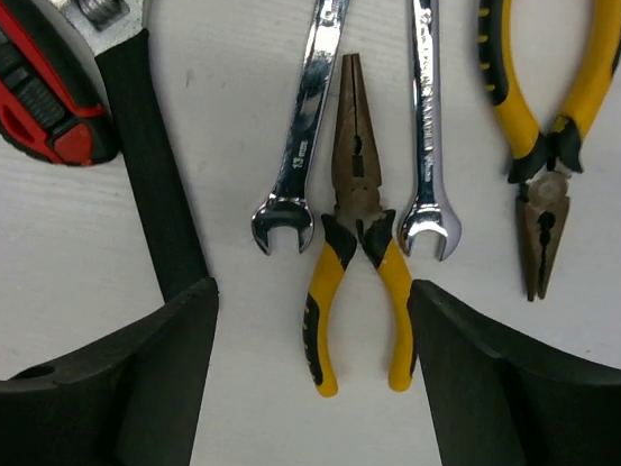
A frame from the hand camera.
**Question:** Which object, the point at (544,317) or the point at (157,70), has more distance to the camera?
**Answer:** The point at (544,317)

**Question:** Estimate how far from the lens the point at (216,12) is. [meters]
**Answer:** Approx. 0.175 meters

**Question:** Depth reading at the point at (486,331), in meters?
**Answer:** Approx. 0.096 meters

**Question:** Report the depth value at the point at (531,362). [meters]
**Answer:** Approx. 0.077 meters

